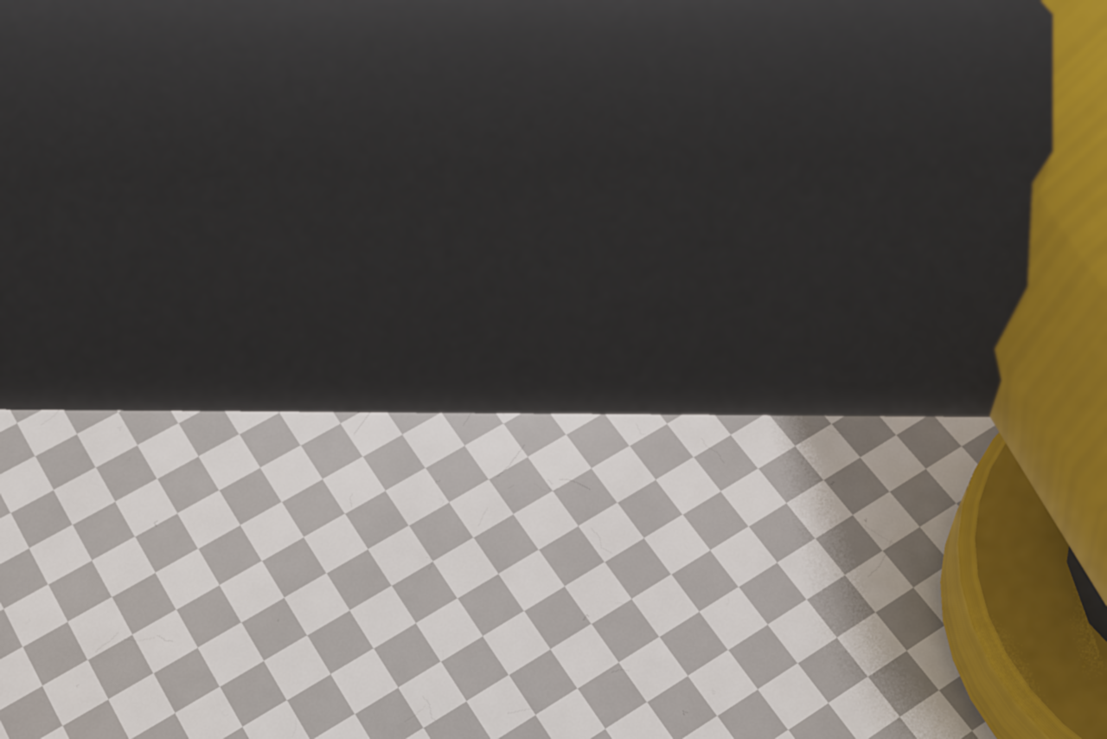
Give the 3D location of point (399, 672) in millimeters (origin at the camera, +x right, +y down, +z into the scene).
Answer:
(-45, 89, 472)

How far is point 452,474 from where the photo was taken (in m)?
0.51

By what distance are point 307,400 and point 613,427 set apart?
0.26 meters

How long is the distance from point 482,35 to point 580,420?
29.6cm

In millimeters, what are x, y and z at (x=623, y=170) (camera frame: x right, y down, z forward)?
(10, -27, 222)

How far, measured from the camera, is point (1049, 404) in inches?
8.61

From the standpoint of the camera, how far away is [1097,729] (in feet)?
1.39

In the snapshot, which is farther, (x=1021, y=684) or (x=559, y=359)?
(x=1021, y=684)

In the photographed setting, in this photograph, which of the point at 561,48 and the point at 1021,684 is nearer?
the point at 561,48

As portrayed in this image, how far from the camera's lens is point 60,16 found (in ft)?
0.79

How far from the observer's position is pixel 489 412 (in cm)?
26.2

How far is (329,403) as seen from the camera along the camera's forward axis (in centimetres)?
26.3

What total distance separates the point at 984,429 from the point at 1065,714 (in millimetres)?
112

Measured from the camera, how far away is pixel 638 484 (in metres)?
0.50

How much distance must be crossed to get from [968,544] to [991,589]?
15mm

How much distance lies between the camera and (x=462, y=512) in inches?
19.63

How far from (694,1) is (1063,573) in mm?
275

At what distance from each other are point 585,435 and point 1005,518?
132mm

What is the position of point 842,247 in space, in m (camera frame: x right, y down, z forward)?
(0.040, -0.017, 0.220)

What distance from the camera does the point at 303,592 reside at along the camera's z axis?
1.594 feet

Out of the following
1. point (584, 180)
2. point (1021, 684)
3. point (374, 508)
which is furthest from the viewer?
point (374, 508)

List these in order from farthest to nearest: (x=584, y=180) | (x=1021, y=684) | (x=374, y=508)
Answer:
(x=374, y=508) > (x=1021, y=684) > (x=584, y=180)

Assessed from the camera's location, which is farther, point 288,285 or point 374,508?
point 374,508
